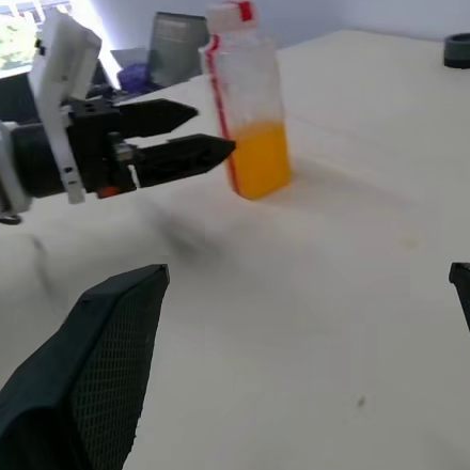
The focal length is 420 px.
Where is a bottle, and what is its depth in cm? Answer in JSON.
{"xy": [238, 57], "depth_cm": 32.5}
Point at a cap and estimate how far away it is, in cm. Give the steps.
Location: (234, 14)
Endpoints: (208, 20), (256, 11)
Apparent span = sqrt((256 - 208)^2 + (20 - 11)^2) = 49 px
Actual span: about 3.7 cm
Depth = focal length * actual span / apparent span = 420 * 3.7 / 49 = 31.7 cm
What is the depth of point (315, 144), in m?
0.459
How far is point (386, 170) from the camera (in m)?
0.393
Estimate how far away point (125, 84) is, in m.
1.006
